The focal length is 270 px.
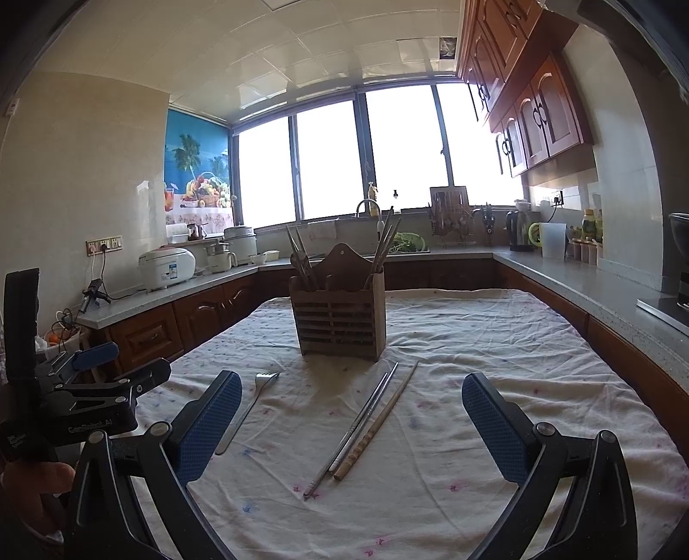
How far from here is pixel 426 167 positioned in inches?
73.86

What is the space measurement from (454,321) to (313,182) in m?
2.04

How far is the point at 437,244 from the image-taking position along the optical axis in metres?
1.71

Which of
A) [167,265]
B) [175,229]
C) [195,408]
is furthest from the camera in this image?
[175,229]

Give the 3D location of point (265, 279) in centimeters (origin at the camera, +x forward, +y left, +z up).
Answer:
(164.9, 54.3, 10.1)

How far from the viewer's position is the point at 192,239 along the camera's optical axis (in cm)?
170.7

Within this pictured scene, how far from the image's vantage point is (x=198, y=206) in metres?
1.88

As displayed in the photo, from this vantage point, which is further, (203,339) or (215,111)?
(215,111)

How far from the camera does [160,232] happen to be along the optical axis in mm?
1419

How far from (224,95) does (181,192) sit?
0.92m

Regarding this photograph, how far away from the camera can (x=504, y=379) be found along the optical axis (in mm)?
290

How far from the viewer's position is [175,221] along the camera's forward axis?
1.64 meters

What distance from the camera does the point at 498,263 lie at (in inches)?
45.21

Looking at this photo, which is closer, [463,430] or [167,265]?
[463,430]

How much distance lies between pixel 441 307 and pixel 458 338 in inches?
6.98

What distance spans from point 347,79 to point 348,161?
78.2 centimetres

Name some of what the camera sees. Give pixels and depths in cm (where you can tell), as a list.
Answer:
- steel fork (246, 406)
- kettle (519, 230): 120.4 cm
- white floral cloth (495, 344): 39.8 cm
- wooden chopstick (379, 420): 26.8 cm
- wooden slatted utensil holder (340, 321): 41.7 cm

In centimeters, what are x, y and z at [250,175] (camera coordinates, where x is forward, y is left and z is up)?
(229.9, 98.1, 118.5)
